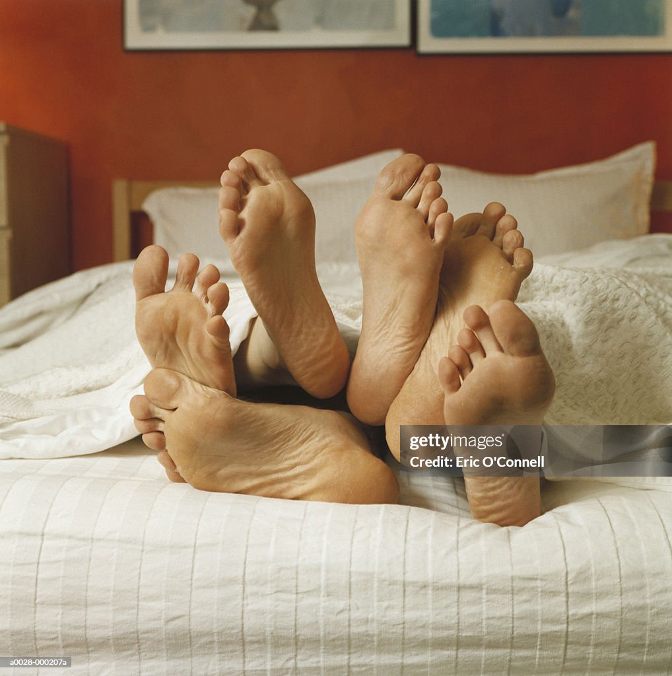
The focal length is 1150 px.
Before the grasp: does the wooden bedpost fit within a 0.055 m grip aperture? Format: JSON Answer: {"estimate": true}
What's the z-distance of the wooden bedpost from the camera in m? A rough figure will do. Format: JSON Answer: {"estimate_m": 2.8}
